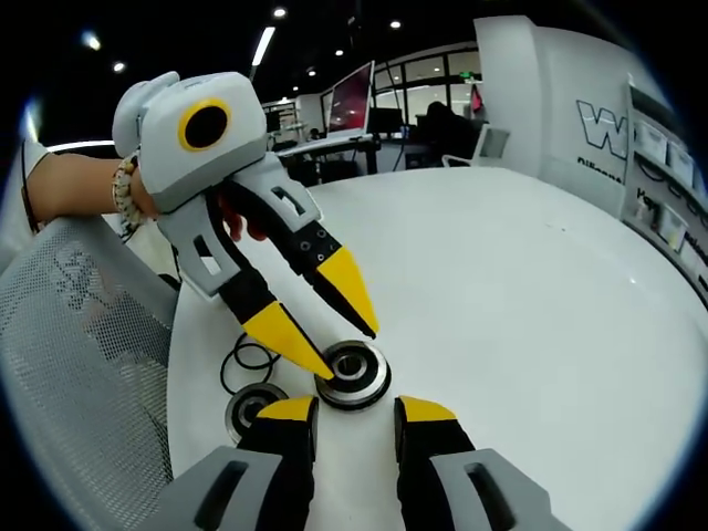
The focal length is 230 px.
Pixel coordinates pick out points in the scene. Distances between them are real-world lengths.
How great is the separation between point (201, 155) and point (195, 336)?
162 millimetres

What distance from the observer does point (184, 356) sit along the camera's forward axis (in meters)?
0.153

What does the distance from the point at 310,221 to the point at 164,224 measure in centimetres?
8.5

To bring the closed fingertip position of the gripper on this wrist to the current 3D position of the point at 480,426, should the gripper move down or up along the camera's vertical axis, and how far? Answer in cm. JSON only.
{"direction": "down", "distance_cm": 2.2}

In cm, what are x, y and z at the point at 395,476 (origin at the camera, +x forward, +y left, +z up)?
(8.8, -2.0, -10.0)

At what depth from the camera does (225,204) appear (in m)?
0.139

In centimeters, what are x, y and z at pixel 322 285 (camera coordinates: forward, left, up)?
(12.5, 1.8, -0.2)

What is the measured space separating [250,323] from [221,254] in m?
0.038

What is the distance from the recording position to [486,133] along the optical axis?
48.94 inches

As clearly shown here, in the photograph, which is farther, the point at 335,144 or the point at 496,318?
the point at 335,144

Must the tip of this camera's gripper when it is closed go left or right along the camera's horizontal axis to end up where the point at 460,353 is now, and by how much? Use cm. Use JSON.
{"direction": "right", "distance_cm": 6.8}

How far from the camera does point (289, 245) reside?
4.76 inches

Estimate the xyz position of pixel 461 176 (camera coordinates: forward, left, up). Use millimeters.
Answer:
(601, -314, 314)

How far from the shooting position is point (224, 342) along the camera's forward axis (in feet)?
0.552

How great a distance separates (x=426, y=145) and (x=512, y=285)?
1.927 metres

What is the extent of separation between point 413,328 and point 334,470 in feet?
0.374

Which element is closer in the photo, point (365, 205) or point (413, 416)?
point (413, 416)

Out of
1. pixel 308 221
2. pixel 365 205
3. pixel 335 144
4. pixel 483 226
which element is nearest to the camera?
pixel 308 221

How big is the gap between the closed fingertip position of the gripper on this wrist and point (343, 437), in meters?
0.032

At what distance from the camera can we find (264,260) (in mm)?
268

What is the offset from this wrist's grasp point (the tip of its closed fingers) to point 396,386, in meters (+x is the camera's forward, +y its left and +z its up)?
(0.008, -0.020, -0.003)

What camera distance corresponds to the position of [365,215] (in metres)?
0.357

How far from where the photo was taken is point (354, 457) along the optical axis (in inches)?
3.89

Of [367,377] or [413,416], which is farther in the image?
[367,377]

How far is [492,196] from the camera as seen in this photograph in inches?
17.38

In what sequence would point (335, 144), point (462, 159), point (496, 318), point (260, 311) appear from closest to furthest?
1. point (260, 311)
2. point (496, 318)
3. point (335, 144)
4. point (462, 159)

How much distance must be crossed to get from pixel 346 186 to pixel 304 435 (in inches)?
21.02
